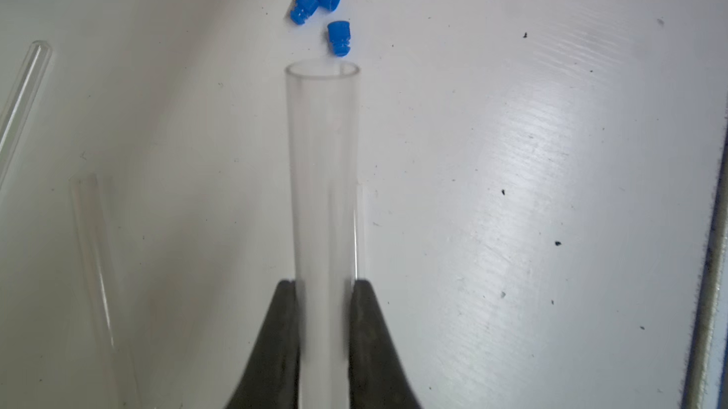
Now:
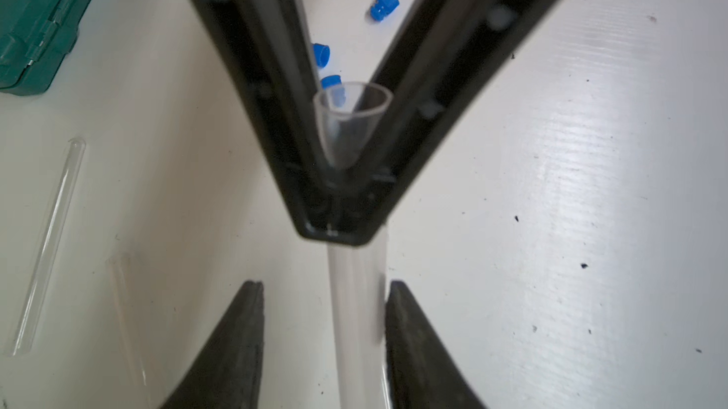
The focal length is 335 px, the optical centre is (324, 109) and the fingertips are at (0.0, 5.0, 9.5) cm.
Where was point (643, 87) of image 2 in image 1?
[639, 86]
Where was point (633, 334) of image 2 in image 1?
[589, 308]
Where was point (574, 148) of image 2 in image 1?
[568, 134]
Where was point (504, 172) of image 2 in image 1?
[498, 147]
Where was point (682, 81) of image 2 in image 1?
[674, 86]
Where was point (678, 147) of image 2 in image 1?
[659, 147]
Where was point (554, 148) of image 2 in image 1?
[549, 131]
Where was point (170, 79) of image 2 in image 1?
out of view
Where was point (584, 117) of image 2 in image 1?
[582, 106]
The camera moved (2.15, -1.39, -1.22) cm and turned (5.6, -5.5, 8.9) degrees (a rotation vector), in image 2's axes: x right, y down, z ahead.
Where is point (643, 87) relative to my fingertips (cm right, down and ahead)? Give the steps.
Match in image 1: (639, 86)
Lens distortion: small
Without the rotation = (639, 86) rotated by (-5.6, 5.5, -8.9) degrees = (696, 62)
Parallax in x = 696 - 643 = 53 px
Pixels from centre = 696 - 324 = 372 px
Depth = (focal length * move right - pixels from centre * move ahead) / parallax = (335 * 2.15 - 372 * (-1.22)) / 53 = (720.25 - (-453.84)) / 53 = 1174.09 / 53 = 22.2 cm
Right of the camera = (x - centre x) * depth / focal length = (643 - 324) * 22.2 / 335 = 21.1 cm
Down from the camera = (y - centre y) * depth / focal length = (87 - 109) * 22.2 / 335 = -1.5 cm
From the fingertips = (right, down, depth) - fingertips = (21.1, -1.5, 22.2) - (0.0, 5.0, 9.5) = (21.1, -6.5, 12.7) cm
Between the fingers? no
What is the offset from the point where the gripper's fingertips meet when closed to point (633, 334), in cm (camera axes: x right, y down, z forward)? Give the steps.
Match in image 1: (589, 308)
Lens distortion: small
Without the rotation = (589, 308) rotated by (-5.6, 5.5, -8.9) degrees = (702, 323)
Parallax in x = 702 - 633 = 69 px
Pixels from centre = 702 - 324 = 378 px
Depth = (focal length * move right - pixels from centre * move ahead) / parallax = (335 * 2.15 - 378 * (-1.22)) / 69 = (720.25 - (-461.16)) / 69 = 1181.41 / 69 = 17.1 cm
Right of the camera ~ 15.8 cm
Down from the camera ~ 10.8 cm
From the fingertips = (right, down, depth) - fingertips = (15.8, 10.8, 17.1) - (0.0, 5.0, 9.5) = (15.8, 5.8, 7.6) cm
Between the fingers? no
